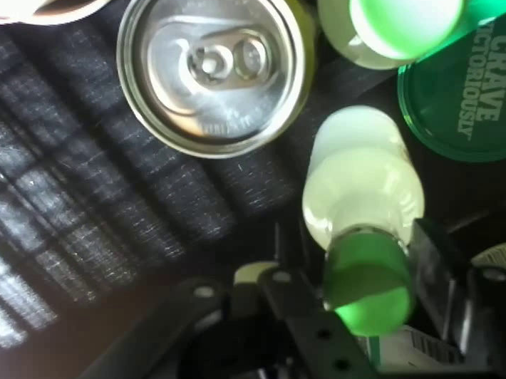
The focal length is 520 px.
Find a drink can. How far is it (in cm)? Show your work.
Position in the image: (218, 22)
Edges: (117, 57), (315, 57)
Span in the image = 315 - 117 = 198 px
True span: about 5.6 cm
Distance from the camera = focal length * true span / span in the image = 520 * 5.6 / 198 = 14.7 cm
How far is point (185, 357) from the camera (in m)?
0.103
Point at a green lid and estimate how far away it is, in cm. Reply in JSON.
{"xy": [484, 91], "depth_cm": 27.4}
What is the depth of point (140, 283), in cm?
35.2
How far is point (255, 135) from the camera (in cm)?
15.1
